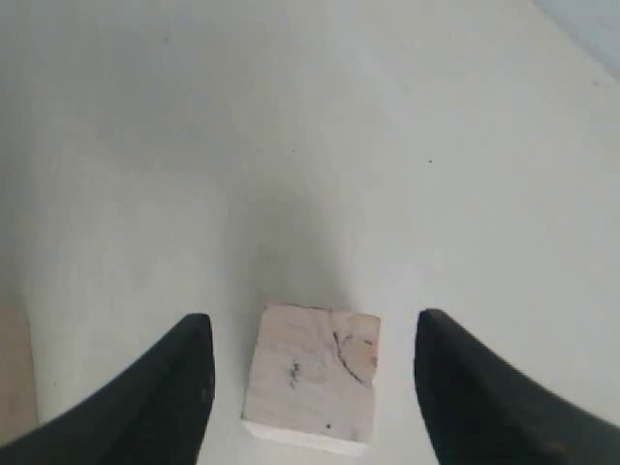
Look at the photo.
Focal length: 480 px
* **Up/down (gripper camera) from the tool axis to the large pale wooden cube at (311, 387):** Down
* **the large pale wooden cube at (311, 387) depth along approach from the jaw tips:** 2 centimeters
